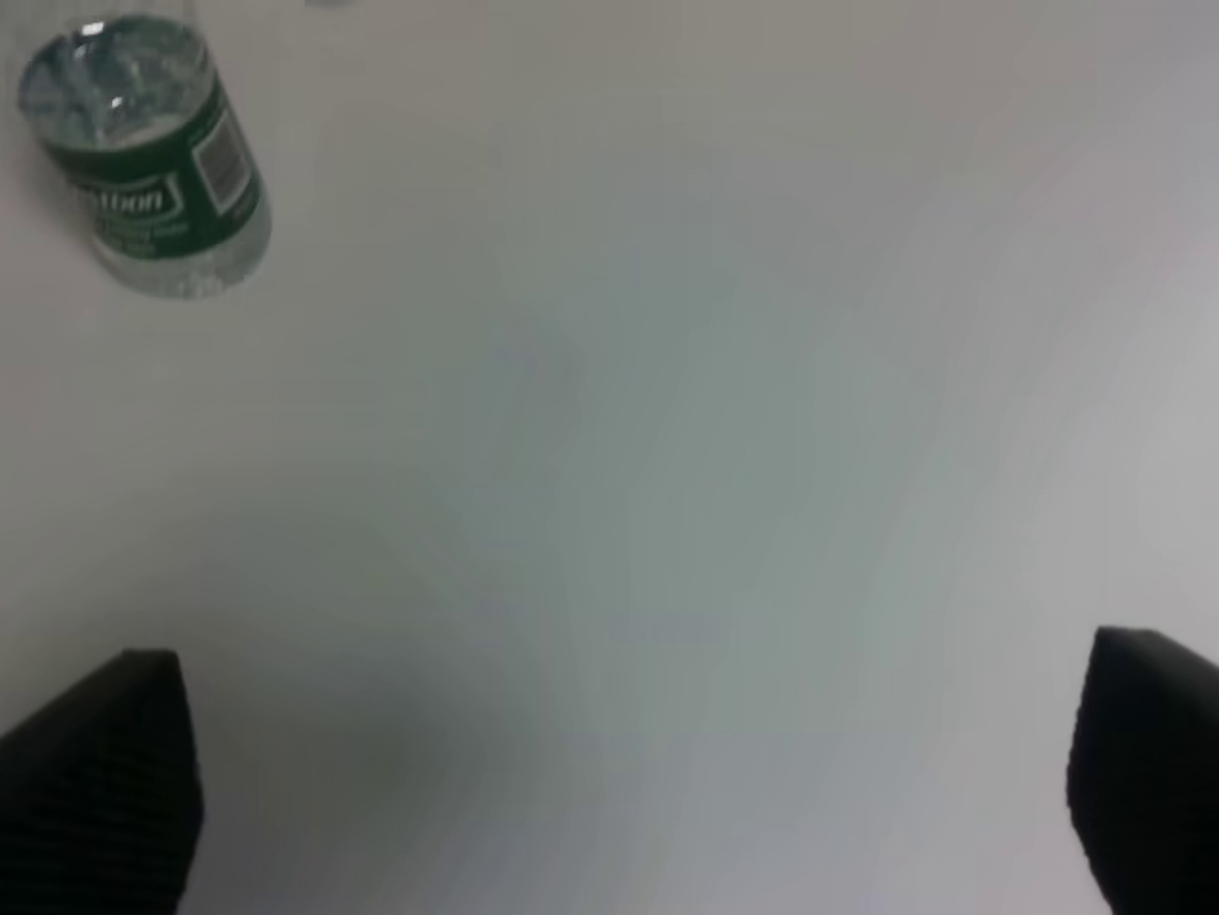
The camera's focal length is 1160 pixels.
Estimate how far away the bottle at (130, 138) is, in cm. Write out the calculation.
Actual span ≈ 5.3 cm
Endpoints: (58, 167), (227, 101)
Apparent span = sqrt((227 - 58)^2 + (167 - 101)^2) = 181 px
Depth = focal length * actual span / apparent span = 1160 * 5.3 / 181 = 34.0 cm
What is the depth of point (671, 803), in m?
0.327
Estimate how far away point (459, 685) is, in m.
0.340
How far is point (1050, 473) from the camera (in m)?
0.393
